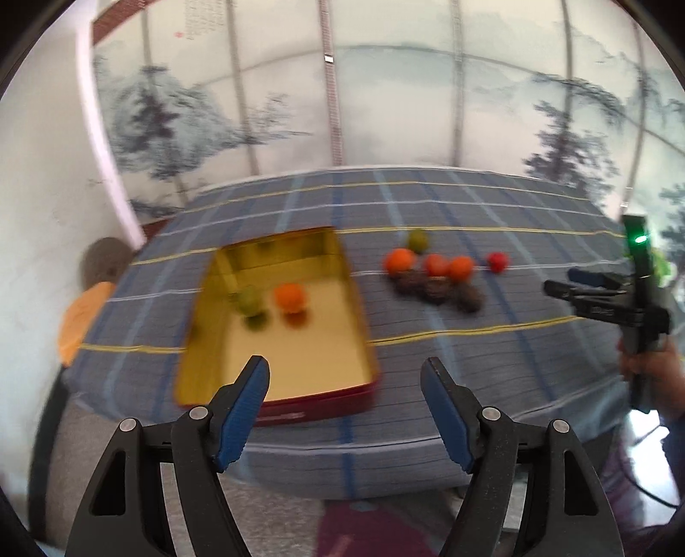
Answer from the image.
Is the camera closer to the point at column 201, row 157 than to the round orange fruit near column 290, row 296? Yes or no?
No
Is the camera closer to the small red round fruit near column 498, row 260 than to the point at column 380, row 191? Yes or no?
Yes
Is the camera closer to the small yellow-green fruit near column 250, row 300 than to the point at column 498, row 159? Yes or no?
Yes
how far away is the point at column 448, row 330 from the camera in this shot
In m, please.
0.270 metres
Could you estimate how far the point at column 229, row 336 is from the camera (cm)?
29.1 centimetres
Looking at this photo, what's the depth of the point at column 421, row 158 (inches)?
38.2 inches
